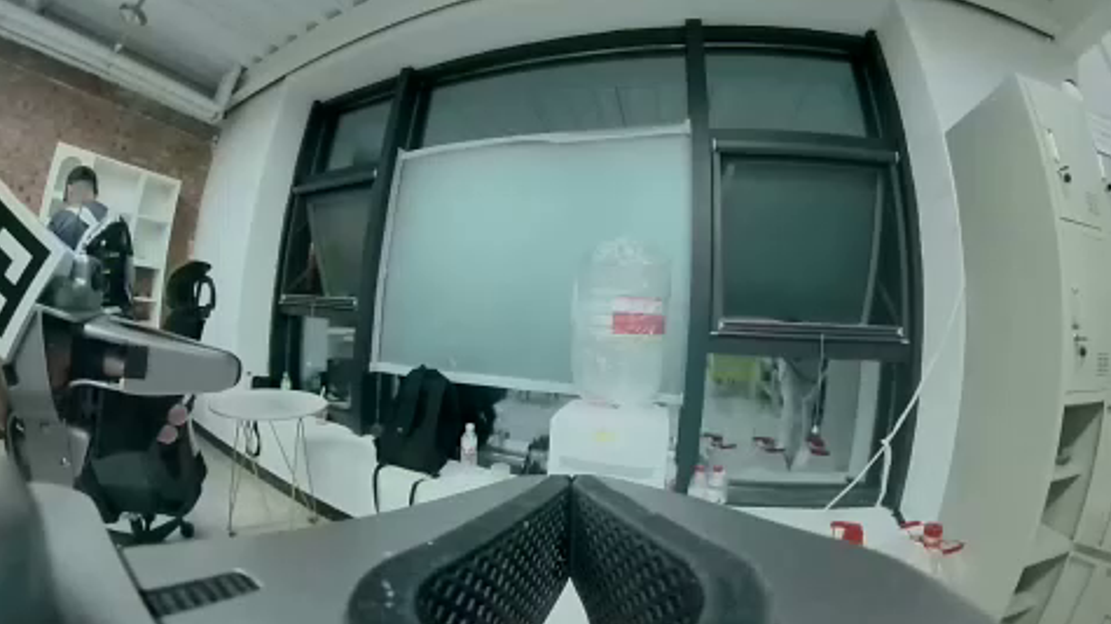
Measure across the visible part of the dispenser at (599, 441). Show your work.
True size ~ 29.8 cm
Endpoints: (551, 438), (670, 447)
Size in the image = sqrt((670 - 551)**2 + (447 - 438)**2) = 119 px
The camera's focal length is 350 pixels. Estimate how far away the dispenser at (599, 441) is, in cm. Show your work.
Depth = focal length * true size / size in the image = 350 * 29.8 / 119 = 87.6 cm
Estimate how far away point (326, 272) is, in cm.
200.5
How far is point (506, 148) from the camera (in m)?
1.72
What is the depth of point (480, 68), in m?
1.84
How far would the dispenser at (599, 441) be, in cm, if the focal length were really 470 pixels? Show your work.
Depth = focal length * true size / size in the image = 470 * 29.8 / 119 = 117.7 cm
